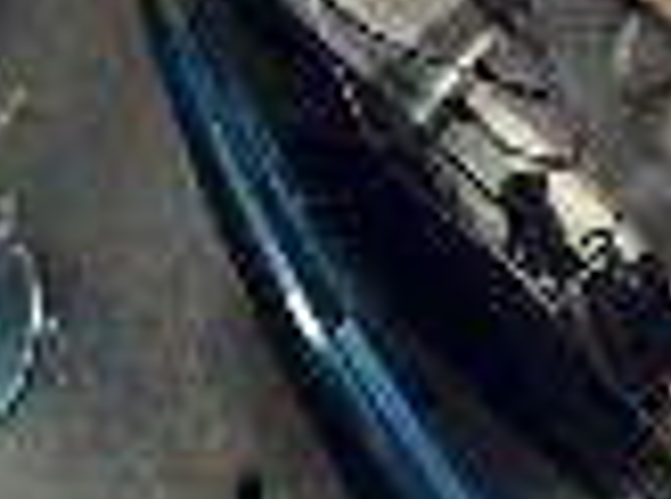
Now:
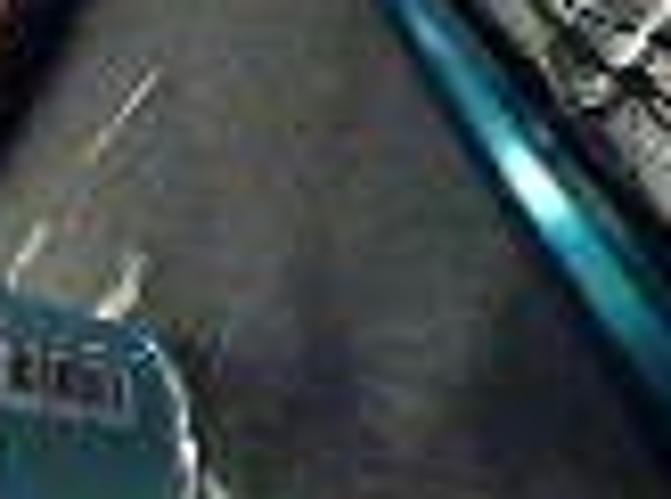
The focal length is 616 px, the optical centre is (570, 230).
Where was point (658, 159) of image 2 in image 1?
[476, 178]
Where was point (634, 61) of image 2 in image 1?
[451, 91]
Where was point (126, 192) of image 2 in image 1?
out of view
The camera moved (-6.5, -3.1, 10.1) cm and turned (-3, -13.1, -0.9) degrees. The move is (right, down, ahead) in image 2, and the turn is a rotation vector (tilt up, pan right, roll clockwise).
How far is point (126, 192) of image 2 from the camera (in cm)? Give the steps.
Same point in image 1: out of view, so can't triangulate
Estimated depth ≈ 15.8 cm
